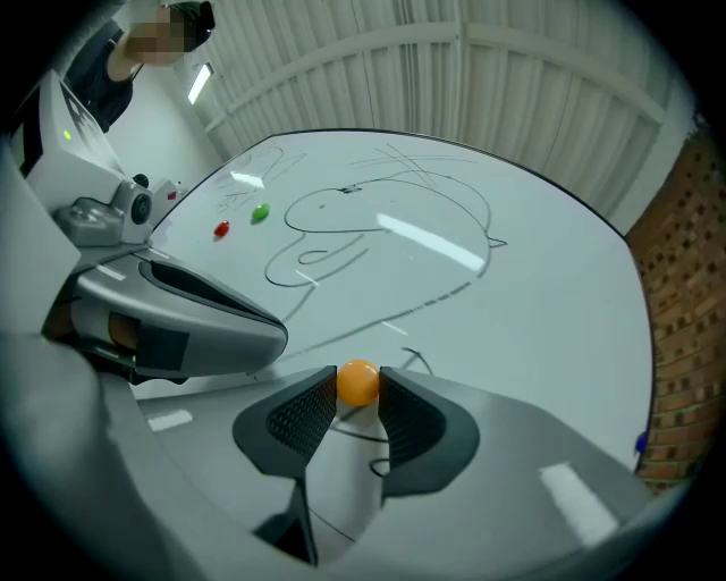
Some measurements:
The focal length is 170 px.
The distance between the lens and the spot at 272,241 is one hundred ninety millimetres.
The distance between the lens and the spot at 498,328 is one hundred eighteen millimetres.
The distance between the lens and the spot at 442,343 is one hundred nineteen millimetres.
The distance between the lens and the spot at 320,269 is one hundred sixty-two millimetres.
